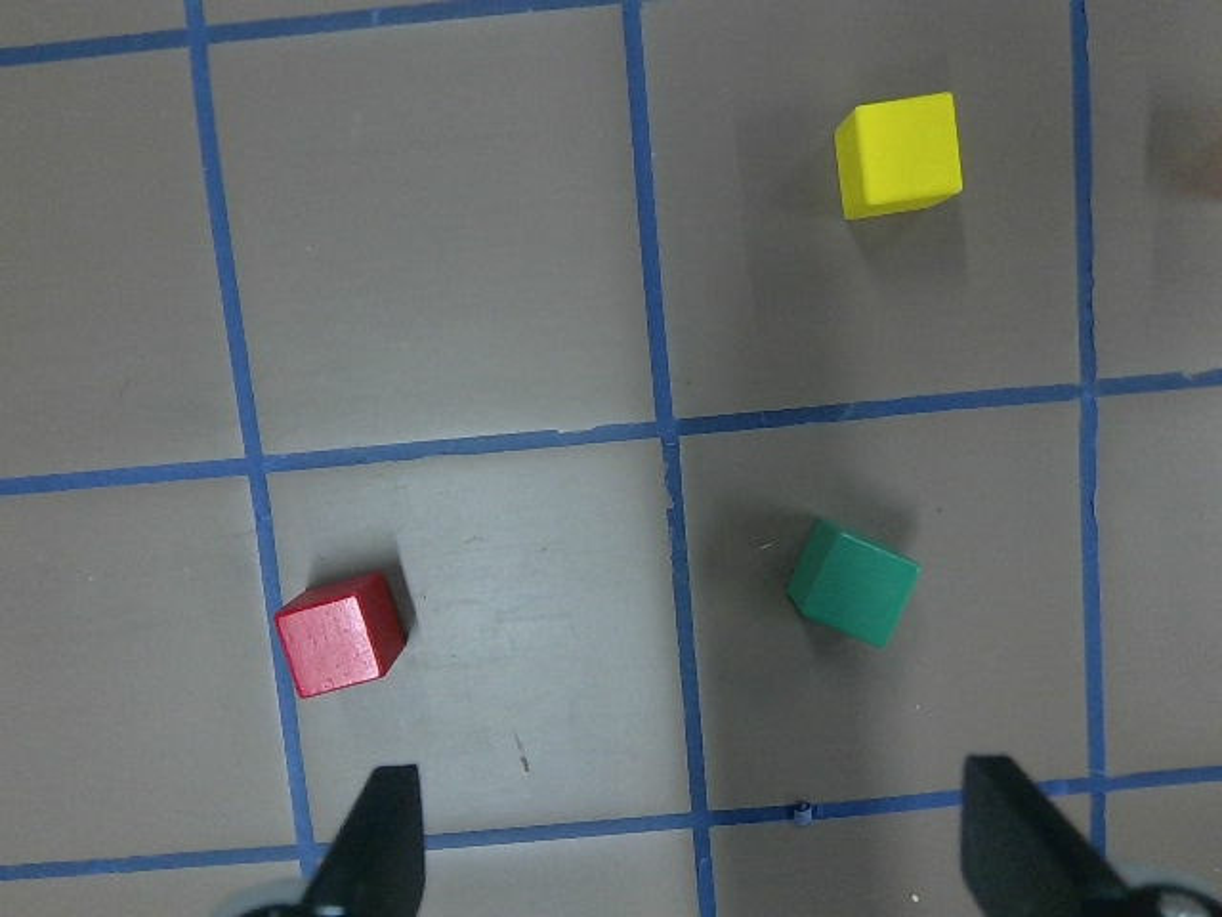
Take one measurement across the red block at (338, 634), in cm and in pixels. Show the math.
Physical span ~ 6.3 cm
Endpoints: (284, 652), (397, 616)
Span in the image = sqrt((397 - 284)**2 + (652 - 616)**2) = 119 px
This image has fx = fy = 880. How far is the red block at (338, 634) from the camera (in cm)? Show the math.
Distance from the camera = focal length * physical span / span in the image = 880 * 6.3 / 119 = 46.6 cm
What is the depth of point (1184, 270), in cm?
49.7
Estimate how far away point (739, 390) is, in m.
0.506
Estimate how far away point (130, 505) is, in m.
0.516
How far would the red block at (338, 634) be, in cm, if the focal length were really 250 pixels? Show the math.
Distance from the camera = focal length * physical span / span in the image = 250 * 6.3 / 119 = 13.2 cm
